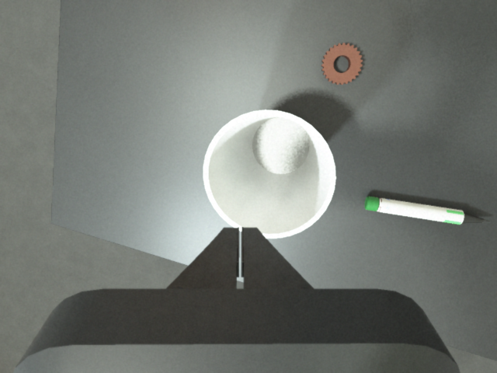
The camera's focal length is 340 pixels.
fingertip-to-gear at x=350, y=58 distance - 7.5 inches
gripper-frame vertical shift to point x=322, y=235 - 4.2 inches down
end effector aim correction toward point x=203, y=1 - 1.2 inches left and 4.0 inches up
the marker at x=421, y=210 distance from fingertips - 8.5 inches
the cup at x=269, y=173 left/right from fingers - 1.1 inches right
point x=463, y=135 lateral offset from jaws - 7.5 inches right
